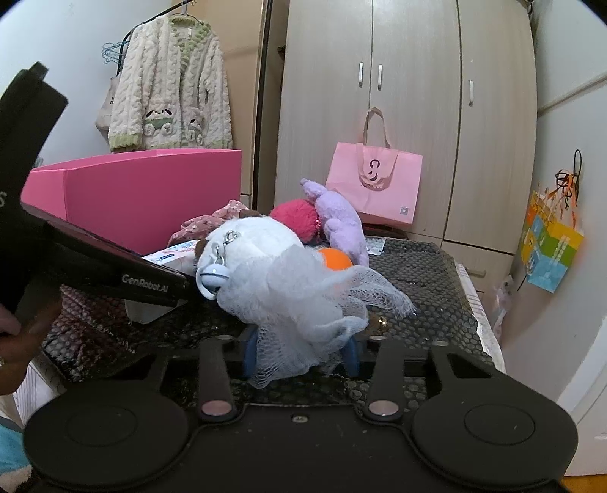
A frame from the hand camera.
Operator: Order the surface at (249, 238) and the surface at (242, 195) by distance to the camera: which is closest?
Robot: the surface at (249, 238)
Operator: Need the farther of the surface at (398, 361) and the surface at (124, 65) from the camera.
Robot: the surface at (124, 65)
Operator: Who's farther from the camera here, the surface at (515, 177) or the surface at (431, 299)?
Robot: the surface at (515, 177)
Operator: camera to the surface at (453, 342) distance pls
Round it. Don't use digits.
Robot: seven inches
